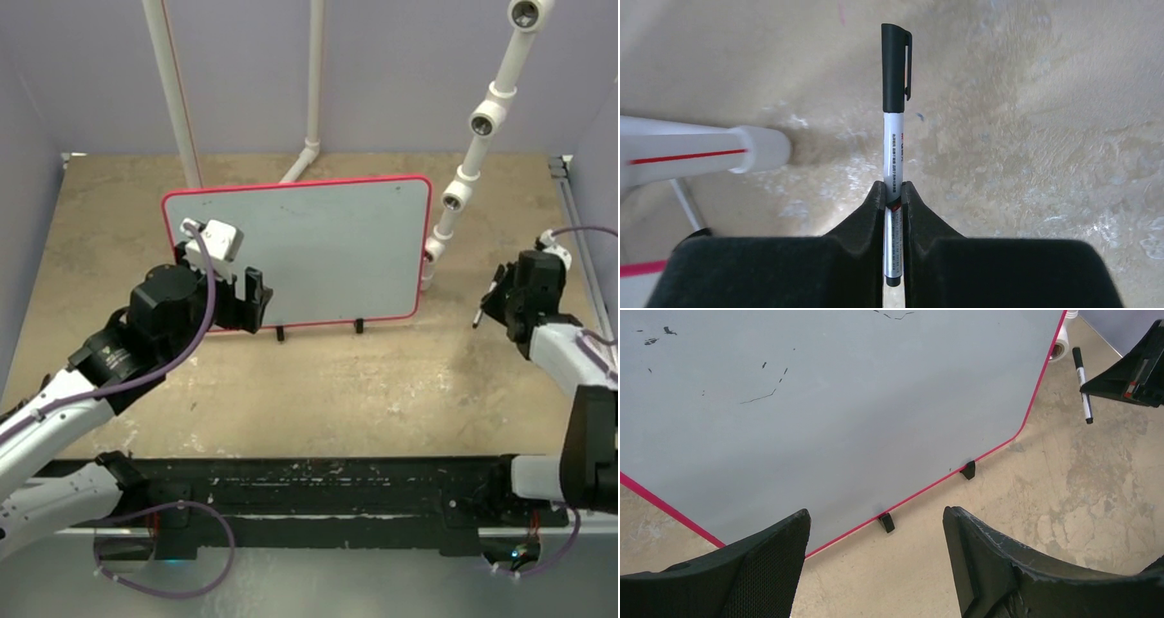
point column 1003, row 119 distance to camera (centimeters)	18
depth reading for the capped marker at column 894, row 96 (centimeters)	13
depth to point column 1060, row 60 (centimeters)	17
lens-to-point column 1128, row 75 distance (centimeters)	16
